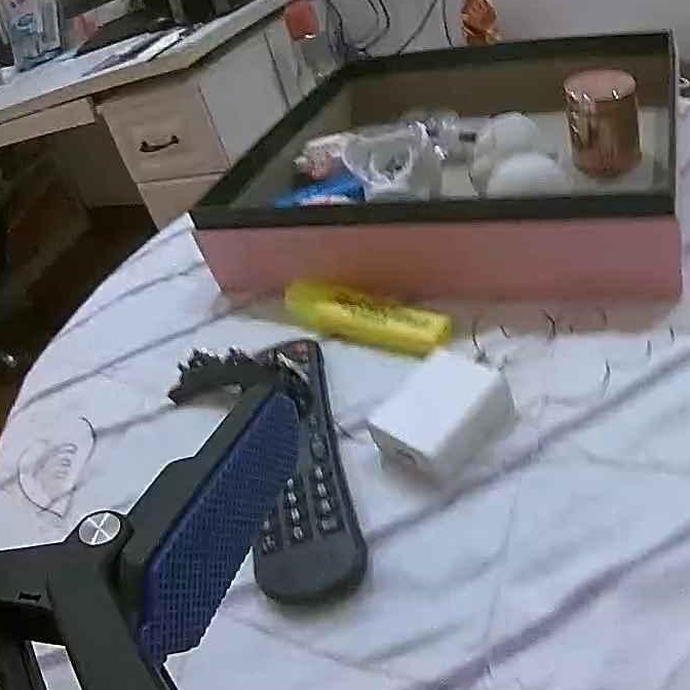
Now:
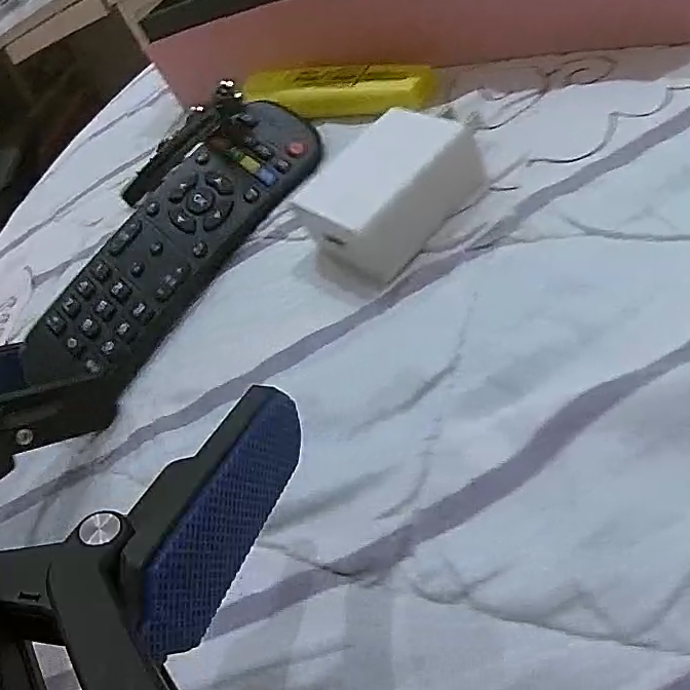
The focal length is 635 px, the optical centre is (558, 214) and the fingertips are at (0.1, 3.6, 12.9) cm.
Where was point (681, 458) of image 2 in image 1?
[661, 614]
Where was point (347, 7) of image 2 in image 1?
[379, 245]
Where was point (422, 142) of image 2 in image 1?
[467, 384]
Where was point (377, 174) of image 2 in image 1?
[434, 407]
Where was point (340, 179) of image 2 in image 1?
[403, 408]
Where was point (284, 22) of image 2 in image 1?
[320, 246]
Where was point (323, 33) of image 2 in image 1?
[354, 261]
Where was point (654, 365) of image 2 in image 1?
[642, 554]
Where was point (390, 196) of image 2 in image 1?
[449, 428]
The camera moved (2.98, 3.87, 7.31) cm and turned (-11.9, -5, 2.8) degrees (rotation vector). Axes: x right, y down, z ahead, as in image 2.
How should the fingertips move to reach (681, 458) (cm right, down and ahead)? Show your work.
In image 1: (661, 614)
Lens distortion: too large to triangulate
Depth ≈ 11.7 cm
Right of the camera ≈ 2.4 cm
Down from the camera ≈ 4.8 cm
Offset = (right, down, depth) − fingertips = (2.4, 4.8, 11.7) − (0.1, 3.6, 12.9) = (2.3, 1.2, -1.2) cm
If I closed now, would that point be between the fingertips? maybe
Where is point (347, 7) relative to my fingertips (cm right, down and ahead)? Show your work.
In image 1: (379, 245)
Lens distortion: too large to triangulate
Depth ≈ 24.0 cm
Right of the camera ≈ -8.6 cm
Down from the camera ≈ -8.5 cm
Offset = (right, down, depth) − fingertips = (-8.6, -8.5, 24.0) − (0.1, 3.6, 12.9) = (-8.7, -12.1, 11.1) cm
If I closed now, would that point be between the fingertips? no
